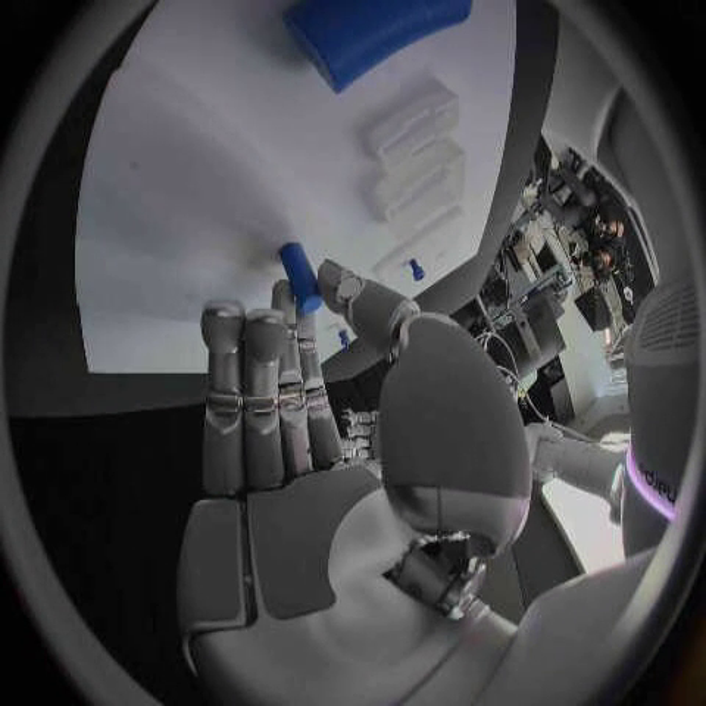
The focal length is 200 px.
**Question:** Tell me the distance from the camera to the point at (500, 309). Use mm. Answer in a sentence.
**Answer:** The estimated depth of the point at (500, 309) from the camera is 1051 mm.

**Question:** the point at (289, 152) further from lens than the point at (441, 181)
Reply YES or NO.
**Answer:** NO.

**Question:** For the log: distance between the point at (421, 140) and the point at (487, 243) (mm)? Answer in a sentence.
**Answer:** The direct distance between the point at (421, 140) and the point at (487, 243) works out to 262 mm.

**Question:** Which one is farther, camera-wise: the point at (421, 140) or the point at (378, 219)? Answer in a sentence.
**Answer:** Of the point at (421, 140) and the point at (378, 219), the one farther from the camera is the point at (378, 219).

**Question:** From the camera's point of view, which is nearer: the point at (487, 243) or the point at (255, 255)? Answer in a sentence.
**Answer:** Between the point at (487, 243) and the point at (255, 255), the one more in the foreground is the point at (255, 255).

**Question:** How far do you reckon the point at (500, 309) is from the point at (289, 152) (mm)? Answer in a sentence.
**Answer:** The segment joining the point at (500, 309) and the point at (289, 152) has a length of 1420 mm.

